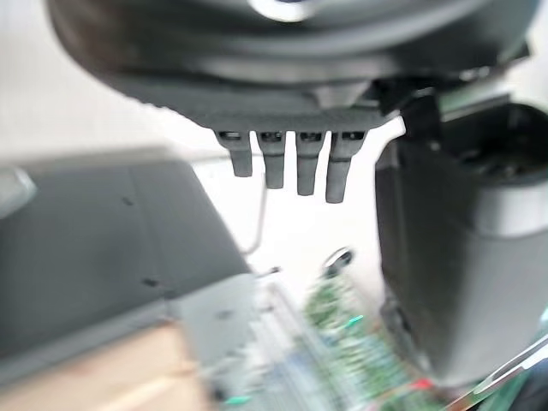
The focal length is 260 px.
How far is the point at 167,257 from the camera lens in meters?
0.398

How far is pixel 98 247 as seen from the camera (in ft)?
1.279

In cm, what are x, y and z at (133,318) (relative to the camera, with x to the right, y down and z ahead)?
(-20.2, 13.6, 34.0)

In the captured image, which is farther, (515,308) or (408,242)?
(408,242)

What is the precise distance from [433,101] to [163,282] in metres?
0.388

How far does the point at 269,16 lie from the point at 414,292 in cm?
8.8

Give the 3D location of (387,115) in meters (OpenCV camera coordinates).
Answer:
(0.028, -0.028, 0.072)

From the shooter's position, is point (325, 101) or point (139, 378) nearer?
point (325, 101)

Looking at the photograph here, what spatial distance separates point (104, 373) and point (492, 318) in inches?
16.14

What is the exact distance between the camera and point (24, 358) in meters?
0.286

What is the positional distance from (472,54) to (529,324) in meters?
0.069

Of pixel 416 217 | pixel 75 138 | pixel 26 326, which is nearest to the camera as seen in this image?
pixel 416 217

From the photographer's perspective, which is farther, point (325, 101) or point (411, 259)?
point (411, 259)

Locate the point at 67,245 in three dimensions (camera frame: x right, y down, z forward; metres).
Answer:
(-0.324, 0.044, 0.382)

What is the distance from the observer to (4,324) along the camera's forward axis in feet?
0.968

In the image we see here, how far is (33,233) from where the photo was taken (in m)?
0.388

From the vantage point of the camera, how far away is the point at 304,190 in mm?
163

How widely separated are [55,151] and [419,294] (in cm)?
67.4

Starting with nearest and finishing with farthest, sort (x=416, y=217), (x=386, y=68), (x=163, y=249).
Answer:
(x=386, y=68) → (x=416, y=217) → (x=163, y=249)

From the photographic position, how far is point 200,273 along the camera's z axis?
1.273ft

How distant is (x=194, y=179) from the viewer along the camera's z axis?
0.549 meters

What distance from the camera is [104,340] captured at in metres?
0.335
